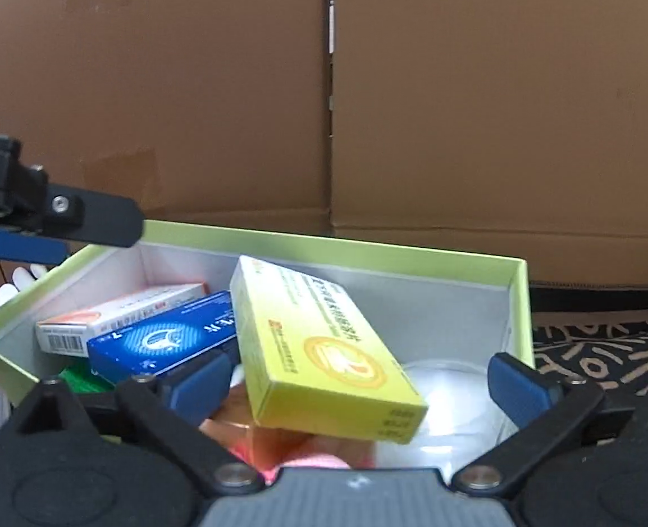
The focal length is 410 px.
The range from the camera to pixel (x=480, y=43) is 0.23m.
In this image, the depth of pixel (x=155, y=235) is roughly 0.28m.
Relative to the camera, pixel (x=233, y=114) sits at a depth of 0.27m.
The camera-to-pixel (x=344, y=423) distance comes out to 0.11m.
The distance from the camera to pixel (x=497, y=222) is 0.29m.
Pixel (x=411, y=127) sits 0.26m from the camera.
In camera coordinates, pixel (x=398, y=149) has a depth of 0.27m.
